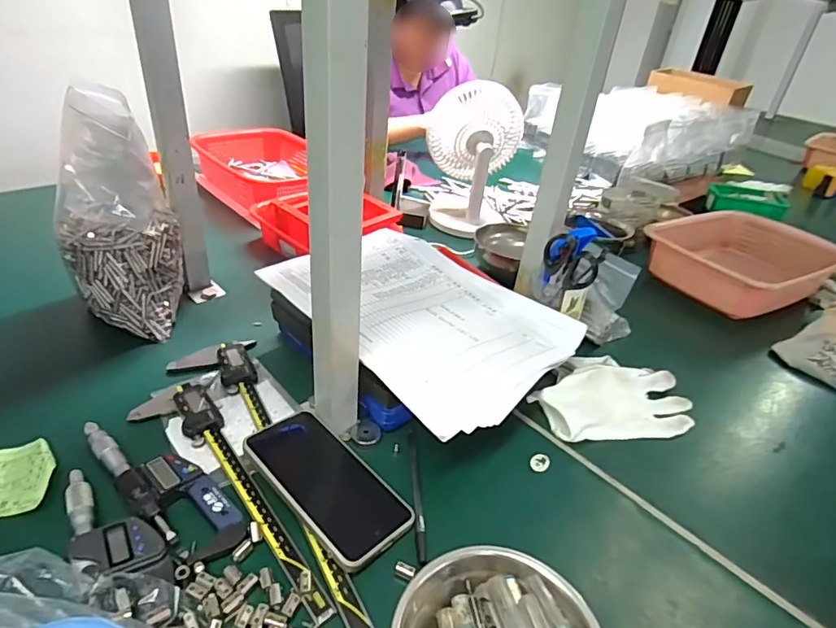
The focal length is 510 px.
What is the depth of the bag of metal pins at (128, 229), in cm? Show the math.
Edges: (66, 89), (165, 339)
Actual span across the view ≈ 29.6 cm
Span in pixels = √((165 - 66)² + (339 - 89)²) = 269 px
Distance from the camera = focal length × actual span / span in pixels = 510 × 29.6 / 269 = 56.1 cm
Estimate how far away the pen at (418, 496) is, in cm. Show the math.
Edges: (412, 426), (423, 565)
Actual span across the view ≈ 11.9 cm
Span in pixels = √((423 - 412)² + (565 - 426)²) = 139 px
Distance from the camera = focal length × actual span / span in pixels = 510 × 11.9 / 139 = 43.7 cm
